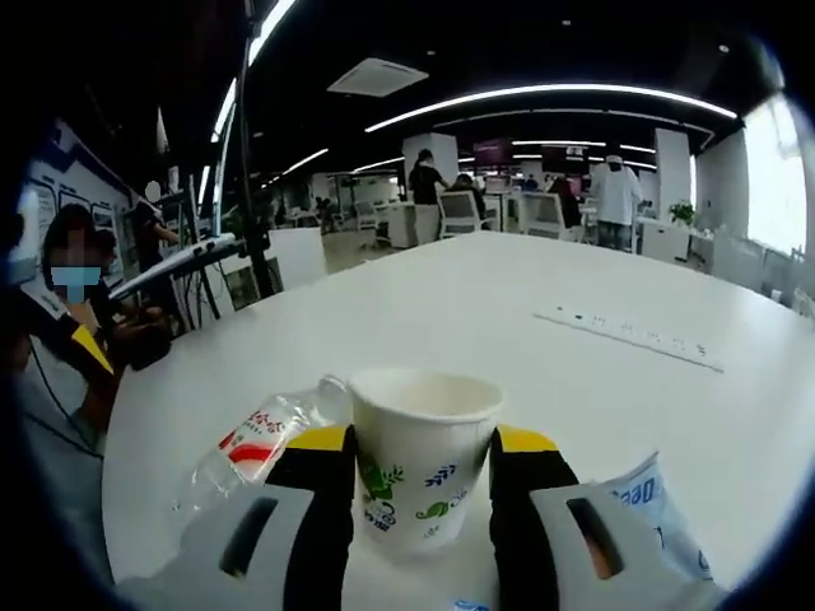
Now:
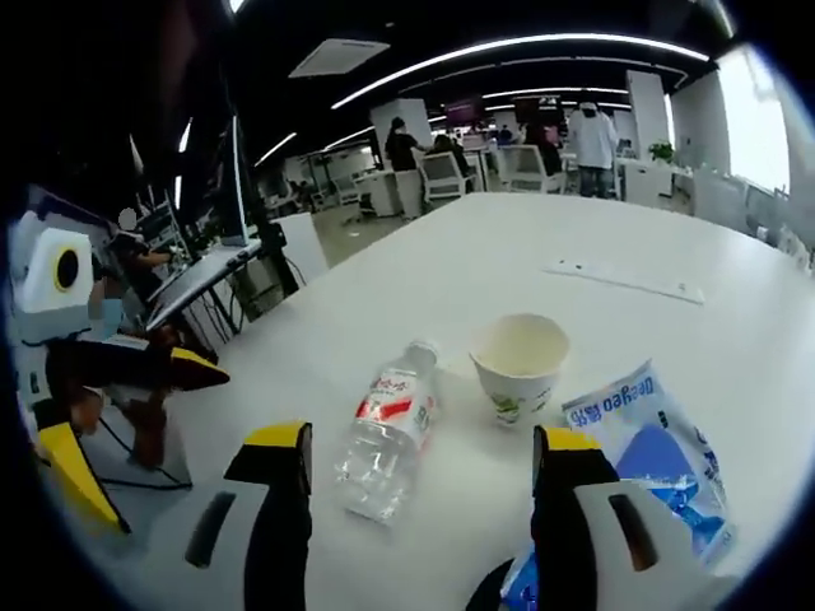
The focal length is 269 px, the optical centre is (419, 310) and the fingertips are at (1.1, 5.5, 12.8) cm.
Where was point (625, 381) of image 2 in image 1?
[617, 483]
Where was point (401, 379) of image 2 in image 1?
[281, 419]
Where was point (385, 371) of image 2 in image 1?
[275, 402]
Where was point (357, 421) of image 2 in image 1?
[215, 452]
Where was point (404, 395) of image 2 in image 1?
[270, 439]
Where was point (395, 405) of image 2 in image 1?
[254, 449]
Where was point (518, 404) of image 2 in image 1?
[392, 484]
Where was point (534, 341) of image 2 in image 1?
[457, 396]
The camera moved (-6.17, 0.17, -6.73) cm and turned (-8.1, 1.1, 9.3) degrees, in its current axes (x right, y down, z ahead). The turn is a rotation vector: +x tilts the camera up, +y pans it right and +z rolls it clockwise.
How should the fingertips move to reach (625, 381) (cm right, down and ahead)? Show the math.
In image 1: (617, 483)
Lens distortion: too large to triangulate
Estimated depth ≈ 17.4 cm
Right of the camera ≈ 17.6 cm
Down from the camera ≈ 6.1 cm
Offset = (right, down, depth) - fingertips = (17.6, 6.1, 17.4) - (1.1, 5.5, 12.8) = (16.5, 0.6, 4.6) cm
Would closing now pinch that exact spot? no
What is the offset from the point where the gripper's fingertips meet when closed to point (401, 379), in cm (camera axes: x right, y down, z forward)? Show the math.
In image 1: (281, 419)
Lens distortion: too large to triangulate
Estimated depth ≈ 20.8 cm
Right of the camera ≈ -1.4 cm
Down from the camera ≈ 5.5 cm
Offset = (right, down, depth) - fingertips = (-1.4, 5.5, 20.8) - (1.1, 5.5, 12.8) = (-2.5, 0.0, 8.0) cm
Would closing now pinch that exact spot? no
